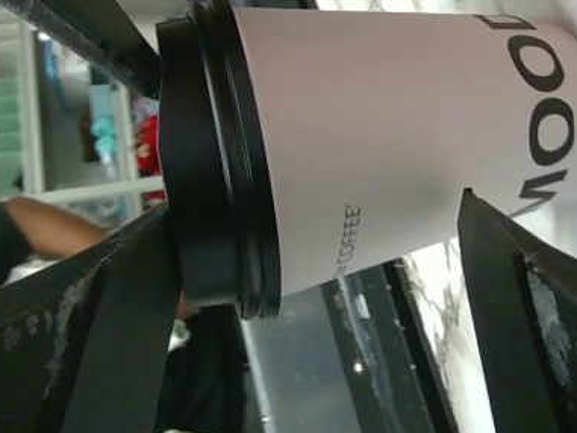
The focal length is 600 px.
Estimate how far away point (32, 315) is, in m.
0.080
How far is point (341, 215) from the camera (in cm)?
13.9
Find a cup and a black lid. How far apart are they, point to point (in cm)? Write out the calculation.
Cup: at (324, 137), depth ≈ 13.5 cm
Black lid: at (211, 133), depth ≈ 13.0 cm
Difference in the image plane ≈ 2.5 cm
Depth difference = 13.5 - 13.0 = 0.5 cm
Straight-line distance = sqrt(difference in the image plane^2 + depth difference^2) = sqrt(2.5^2 + 0.5^2) = 2.5 cm
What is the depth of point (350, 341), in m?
0.419
